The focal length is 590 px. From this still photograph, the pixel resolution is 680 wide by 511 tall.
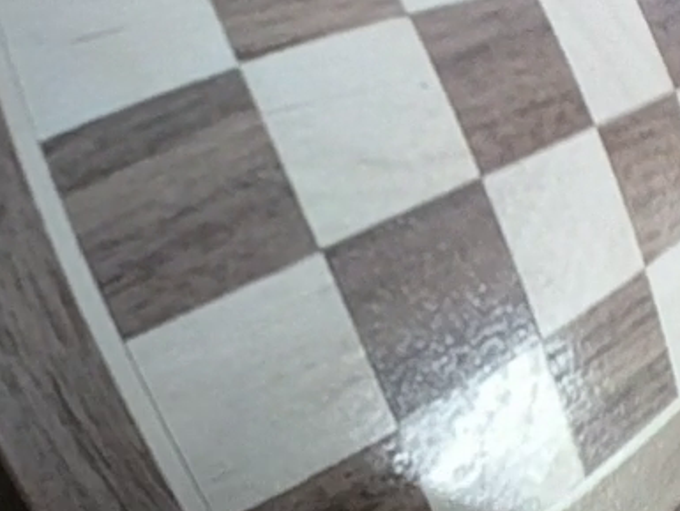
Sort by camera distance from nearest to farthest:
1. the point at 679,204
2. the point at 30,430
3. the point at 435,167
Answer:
the point at 30,430 < the point at 435,167 < the point at 679,204

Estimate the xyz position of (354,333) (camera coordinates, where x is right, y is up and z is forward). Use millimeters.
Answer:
(2, -11, 87)

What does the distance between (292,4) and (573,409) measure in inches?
3.33

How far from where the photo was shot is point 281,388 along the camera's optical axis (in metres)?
0.083

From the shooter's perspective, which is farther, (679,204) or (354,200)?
(679,204)

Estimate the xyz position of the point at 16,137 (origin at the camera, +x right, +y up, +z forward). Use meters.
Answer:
(-0.044, 0.016, 0.072)

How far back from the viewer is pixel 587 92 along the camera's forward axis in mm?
107

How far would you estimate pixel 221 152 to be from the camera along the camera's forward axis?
8.2 centimetres

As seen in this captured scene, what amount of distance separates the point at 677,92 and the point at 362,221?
85 mm

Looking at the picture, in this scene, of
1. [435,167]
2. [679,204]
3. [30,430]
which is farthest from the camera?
[679,204]

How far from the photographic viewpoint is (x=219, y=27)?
83mm

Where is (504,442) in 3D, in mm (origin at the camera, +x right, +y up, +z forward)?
(28, -31, 95)

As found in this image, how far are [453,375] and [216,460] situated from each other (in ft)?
0.128

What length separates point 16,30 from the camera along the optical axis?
7.3cm

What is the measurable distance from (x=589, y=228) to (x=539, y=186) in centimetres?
1.4

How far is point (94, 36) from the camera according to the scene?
0.077 meters

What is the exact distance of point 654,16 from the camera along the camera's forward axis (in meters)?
0.117

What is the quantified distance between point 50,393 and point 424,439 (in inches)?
2.21

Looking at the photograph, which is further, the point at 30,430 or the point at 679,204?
the point at 679,204

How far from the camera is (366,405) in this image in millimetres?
87

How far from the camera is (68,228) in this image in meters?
0.074

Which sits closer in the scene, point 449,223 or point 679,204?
point 449,223

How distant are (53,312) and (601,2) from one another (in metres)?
0.119
